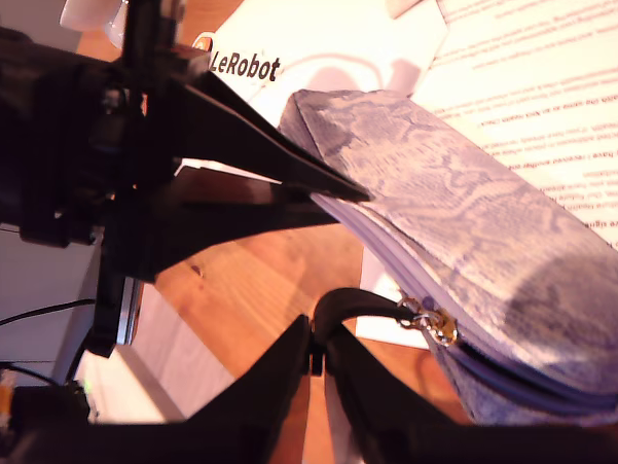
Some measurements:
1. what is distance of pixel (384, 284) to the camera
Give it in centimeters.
approximately 26.3 cm
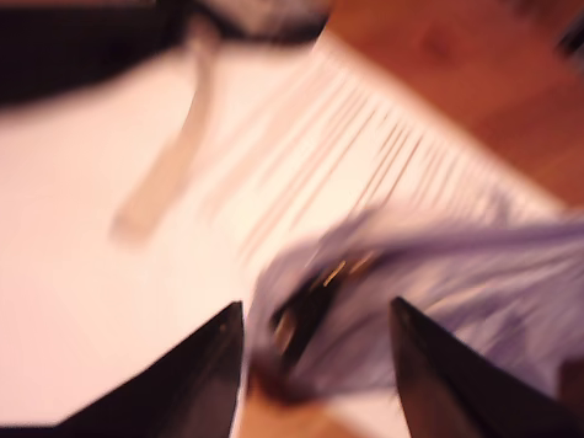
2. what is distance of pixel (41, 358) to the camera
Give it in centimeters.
approximately 18.0 cm
